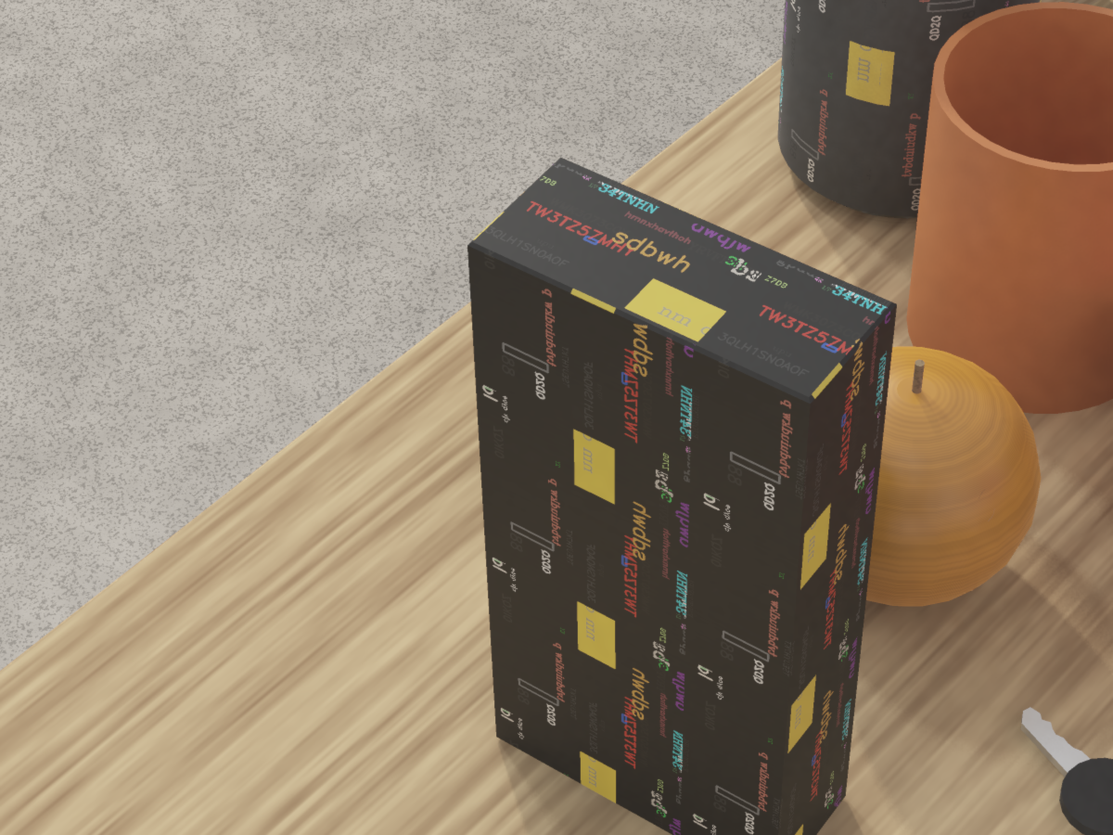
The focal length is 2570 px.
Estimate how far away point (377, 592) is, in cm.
72.0
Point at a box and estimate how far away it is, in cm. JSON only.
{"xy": [674, 504], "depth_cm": 57.0}
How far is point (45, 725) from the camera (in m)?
0.689
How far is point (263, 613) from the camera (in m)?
0.715
